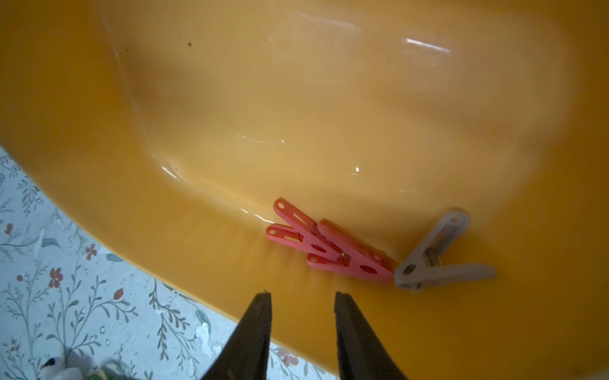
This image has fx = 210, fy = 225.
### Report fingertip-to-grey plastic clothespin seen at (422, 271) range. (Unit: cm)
About 7.0 centimetres

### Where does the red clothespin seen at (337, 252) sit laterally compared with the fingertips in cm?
2.2 centimetres right

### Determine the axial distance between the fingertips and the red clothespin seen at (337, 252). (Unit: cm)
About 4.5 centimetres

